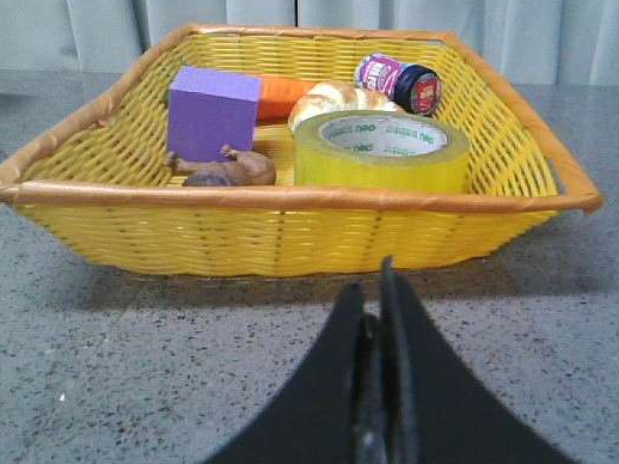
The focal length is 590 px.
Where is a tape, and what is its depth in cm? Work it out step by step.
Location: (381, 170)
Opposite edges: (296, 144), (468, 155)
Size in the image = √((468 - 296)² + (155 - 144)²) = 172 px
Real size ≈ 10.2 cm
Distance from the camera = focal length × real size / size in the image = 590 × 10.2 / 172 = 35.0 cm
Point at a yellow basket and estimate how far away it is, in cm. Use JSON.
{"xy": [299, 197], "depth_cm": 26.8}
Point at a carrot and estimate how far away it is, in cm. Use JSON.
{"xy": [288, 95], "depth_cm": 52.7}
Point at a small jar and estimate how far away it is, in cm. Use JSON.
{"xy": [402, 84], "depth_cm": 53.4}
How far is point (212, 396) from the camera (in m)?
0.24
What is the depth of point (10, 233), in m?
0.36
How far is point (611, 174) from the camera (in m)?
0.47
